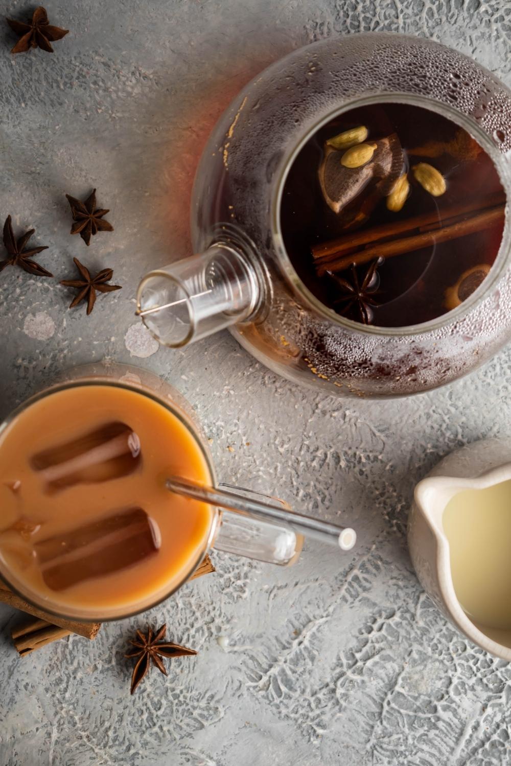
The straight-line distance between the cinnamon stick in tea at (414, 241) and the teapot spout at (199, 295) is 0.082 metres.
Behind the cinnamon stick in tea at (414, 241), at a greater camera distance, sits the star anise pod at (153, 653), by 0.066 metres.
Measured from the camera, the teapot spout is 0.352 metres away.
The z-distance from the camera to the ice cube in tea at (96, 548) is 0.370 metres.
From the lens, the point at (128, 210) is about 0.425 metres away.
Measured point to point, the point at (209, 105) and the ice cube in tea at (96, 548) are 0.188 metres apart.
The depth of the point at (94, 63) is 0.417 metres.
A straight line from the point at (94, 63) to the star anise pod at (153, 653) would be 0.250 metres long.
